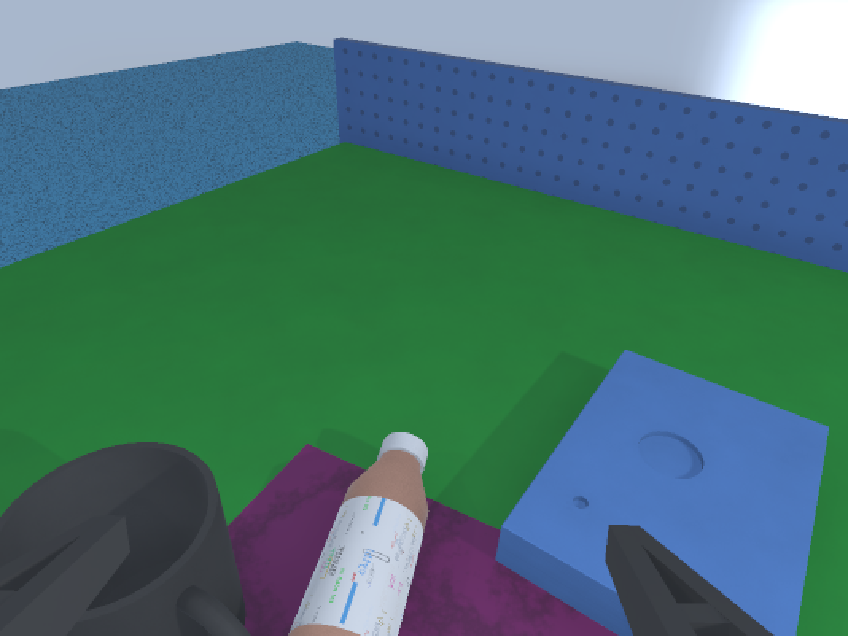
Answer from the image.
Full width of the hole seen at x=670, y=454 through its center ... 4.0 cm
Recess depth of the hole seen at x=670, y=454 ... 0.4 cm
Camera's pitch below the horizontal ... 34°
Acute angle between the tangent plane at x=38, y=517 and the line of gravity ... 1°
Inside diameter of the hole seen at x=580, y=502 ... 0.9 cm
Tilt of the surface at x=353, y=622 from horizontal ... 18°
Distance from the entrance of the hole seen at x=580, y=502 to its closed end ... 0.4 cm
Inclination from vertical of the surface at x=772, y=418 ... 90°
